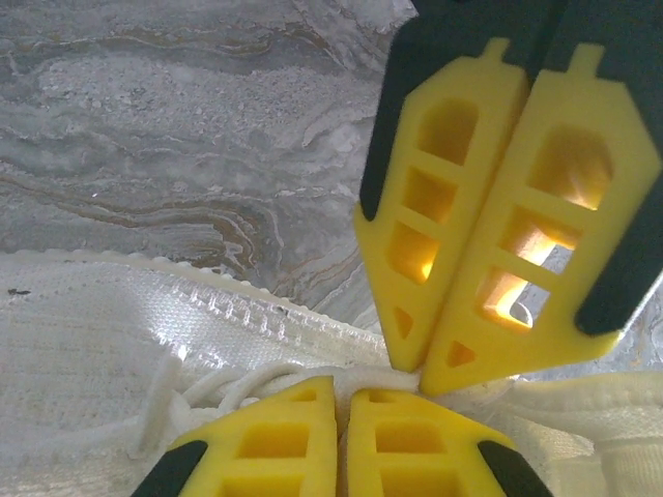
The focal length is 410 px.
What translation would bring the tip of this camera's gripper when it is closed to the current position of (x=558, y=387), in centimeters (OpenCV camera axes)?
(5.3, -0.1, 0.5)

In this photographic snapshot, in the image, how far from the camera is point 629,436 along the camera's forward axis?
95 millimetres

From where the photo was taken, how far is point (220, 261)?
0.564ft

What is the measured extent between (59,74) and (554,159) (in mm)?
219

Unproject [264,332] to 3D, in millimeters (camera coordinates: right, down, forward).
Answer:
(-24, 28, 134)

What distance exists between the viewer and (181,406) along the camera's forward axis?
101 millimetres

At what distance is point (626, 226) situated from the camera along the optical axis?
0.06 metres

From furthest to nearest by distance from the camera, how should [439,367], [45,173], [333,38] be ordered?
[333,38] > [45,173] > [439,367]

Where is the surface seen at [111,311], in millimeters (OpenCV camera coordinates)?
(-68, 19, 121)

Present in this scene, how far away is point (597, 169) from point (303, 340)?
101 mm

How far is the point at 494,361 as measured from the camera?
2.79 inches

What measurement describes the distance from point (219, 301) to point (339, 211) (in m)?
0.09

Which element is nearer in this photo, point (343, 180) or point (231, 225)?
point (231, 225)

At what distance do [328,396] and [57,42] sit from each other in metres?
0.22

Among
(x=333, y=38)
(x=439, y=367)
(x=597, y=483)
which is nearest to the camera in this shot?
(x=439, y=367)

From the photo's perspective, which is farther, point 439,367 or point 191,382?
point 191,382

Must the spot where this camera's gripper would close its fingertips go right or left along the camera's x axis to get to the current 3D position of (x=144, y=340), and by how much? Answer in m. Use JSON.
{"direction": "left", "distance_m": 0.057}

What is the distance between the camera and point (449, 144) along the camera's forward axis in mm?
79

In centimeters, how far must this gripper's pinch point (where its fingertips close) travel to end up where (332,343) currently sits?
4.6

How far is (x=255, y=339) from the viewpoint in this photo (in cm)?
13.2

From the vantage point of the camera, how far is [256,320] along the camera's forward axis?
5.34 inches

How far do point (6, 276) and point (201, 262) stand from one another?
66mm

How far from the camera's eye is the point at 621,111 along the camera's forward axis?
0.175ft

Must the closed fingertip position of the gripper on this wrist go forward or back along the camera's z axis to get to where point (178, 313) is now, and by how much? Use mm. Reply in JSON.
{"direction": "forward", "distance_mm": 33}

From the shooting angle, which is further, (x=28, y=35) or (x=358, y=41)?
(x=358, y=41)

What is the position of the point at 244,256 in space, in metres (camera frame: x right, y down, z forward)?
(-0.040, 0.003, 0.177)
